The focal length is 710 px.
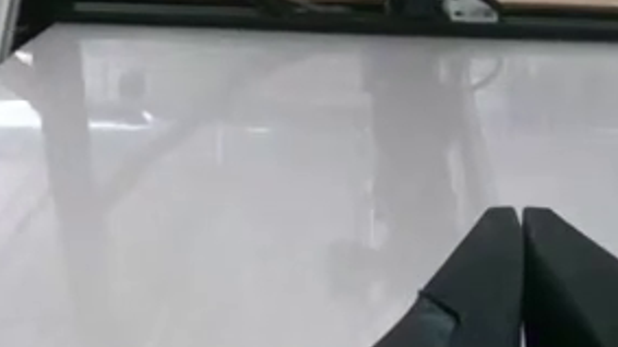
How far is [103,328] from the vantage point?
1.229 feet

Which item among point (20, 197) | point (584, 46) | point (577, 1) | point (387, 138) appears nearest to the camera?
point (20, 197)

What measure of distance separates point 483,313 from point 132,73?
0.596 metres

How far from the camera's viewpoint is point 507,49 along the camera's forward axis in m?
0.674

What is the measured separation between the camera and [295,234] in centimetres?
43.2

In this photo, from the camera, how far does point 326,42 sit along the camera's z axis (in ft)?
2.285

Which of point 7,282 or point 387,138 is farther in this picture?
point 387,138

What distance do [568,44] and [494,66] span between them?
10.9 cm

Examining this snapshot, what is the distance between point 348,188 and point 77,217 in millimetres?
161

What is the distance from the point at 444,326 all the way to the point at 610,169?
18.07 inches

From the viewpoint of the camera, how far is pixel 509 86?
1.967 ft

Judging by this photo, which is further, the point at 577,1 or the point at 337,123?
the point at 577,1

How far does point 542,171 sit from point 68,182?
313 mm

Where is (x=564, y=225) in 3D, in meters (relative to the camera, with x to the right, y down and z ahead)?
(0.036, 0.008, 0.095)

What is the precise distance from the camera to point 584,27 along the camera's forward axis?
2.255 ft

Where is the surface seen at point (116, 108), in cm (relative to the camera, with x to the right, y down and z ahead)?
(-14.3, -5.2, 58.1)

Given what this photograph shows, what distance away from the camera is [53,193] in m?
0.478

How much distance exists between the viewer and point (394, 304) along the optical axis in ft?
1.233

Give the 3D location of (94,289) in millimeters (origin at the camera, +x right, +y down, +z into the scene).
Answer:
(-107, 58, 400)

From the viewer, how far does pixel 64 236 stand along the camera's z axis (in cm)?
44.0

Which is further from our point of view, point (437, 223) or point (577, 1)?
point (577, 1)

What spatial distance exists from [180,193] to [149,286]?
0.090m

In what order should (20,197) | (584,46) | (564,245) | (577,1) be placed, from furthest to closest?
(577,1) → (584,46) → (20,197) → (564,245)
